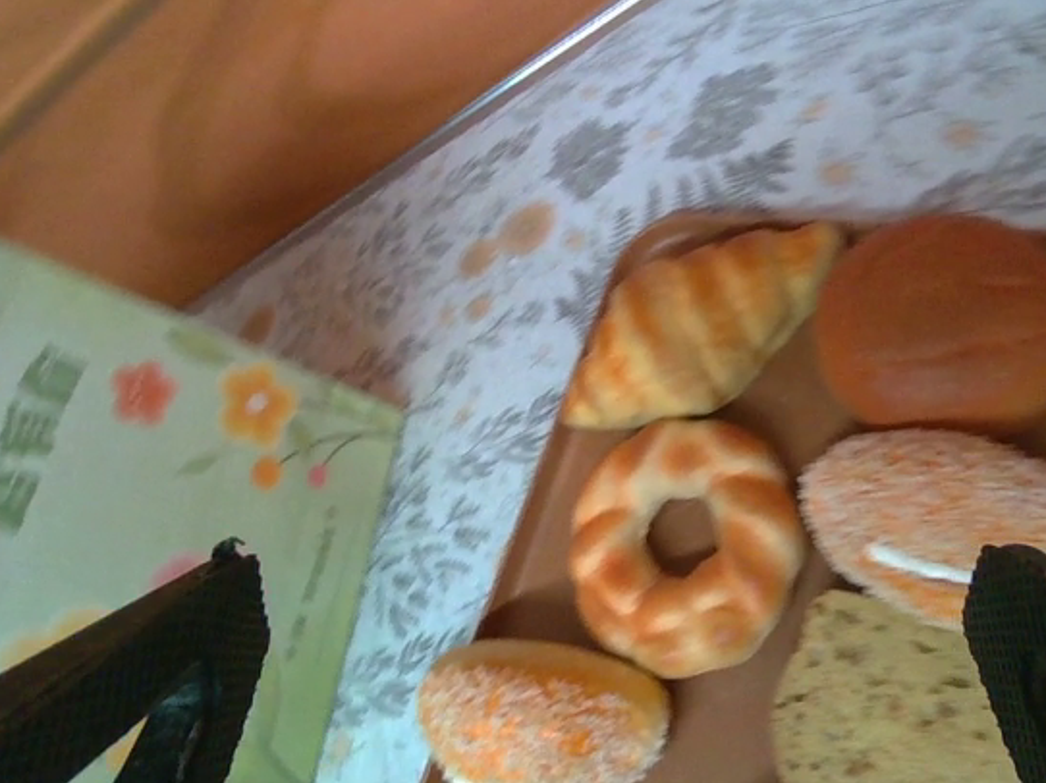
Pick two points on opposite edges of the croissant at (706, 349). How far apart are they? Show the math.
Actual size ≈ 7.0 cm
Edges: (679, 254), (723, 404)
Apparent size = √((723 - 679)² + (404 - 254)²) = 156 px
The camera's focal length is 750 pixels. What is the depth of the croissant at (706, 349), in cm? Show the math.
Depth = focal length × actual size / apparent size = 750 × 7.0 / 156 = 33.7 cm
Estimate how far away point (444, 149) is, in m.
0.55
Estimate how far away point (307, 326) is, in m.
0.55
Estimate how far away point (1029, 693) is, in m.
0.09
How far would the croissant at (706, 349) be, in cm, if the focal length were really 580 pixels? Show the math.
Depth = focal length × actual size / apparent size = 580 × 7.0 / 156 = 26.0 cm
